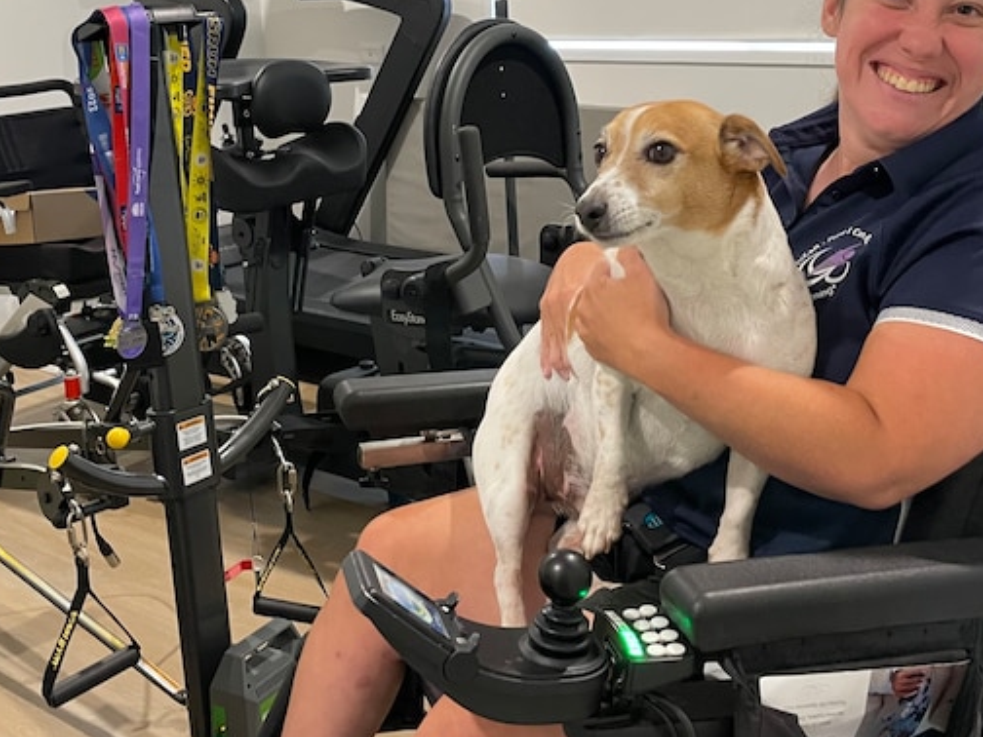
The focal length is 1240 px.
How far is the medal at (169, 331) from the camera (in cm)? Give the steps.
Endpoints: (154, 305), (172, 356)
True span: about 7.3 cm
Span in the image = sqrt((172 - 154)^2 + (356 - 305)^2) = 54 px
Distance from the camera = focal length * true span / span in the image = 1240 * 7.3 / 54 = 167.6 cm
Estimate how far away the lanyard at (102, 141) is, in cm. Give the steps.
Endpoints: (113, 7), (118, 309)
True span: about 39.8 cm
Span in the image = sqrt((118 - 113)^2 + (309 - 7)^2) = 302 px
Distance from the camera = focal length * true span / span in the image = 1240 * 39.8 / 302 = 163.4 cm
